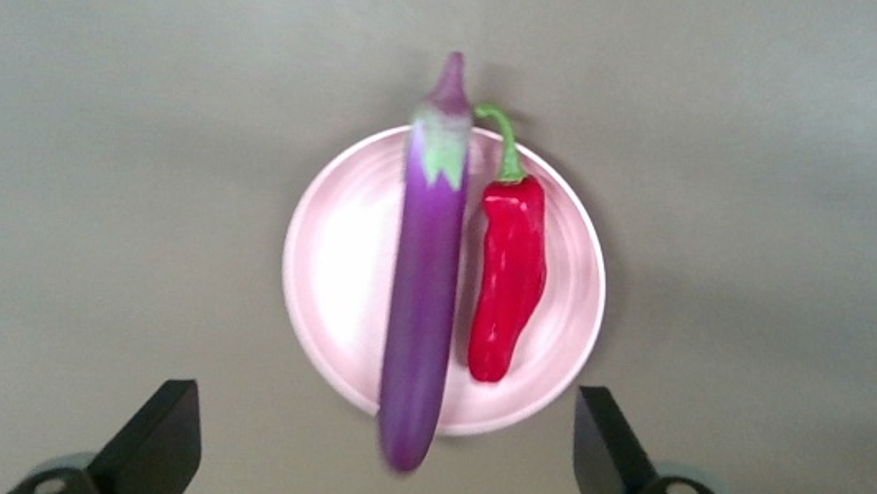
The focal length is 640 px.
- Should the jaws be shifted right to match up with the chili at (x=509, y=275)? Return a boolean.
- True
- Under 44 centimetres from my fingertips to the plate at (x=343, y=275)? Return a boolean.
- True
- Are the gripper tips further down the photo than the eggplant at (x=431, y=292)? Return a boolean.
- True.
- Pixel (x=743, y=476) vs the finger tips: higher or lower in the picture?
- Lower.
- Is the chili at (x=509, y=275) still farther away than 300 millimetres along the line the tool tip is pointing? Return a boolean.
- False
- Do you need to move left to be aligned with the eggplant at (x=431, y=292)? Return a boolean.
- False
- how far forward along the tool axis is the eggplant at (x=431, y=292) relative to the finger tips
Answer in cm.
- 19.6 centimetres.
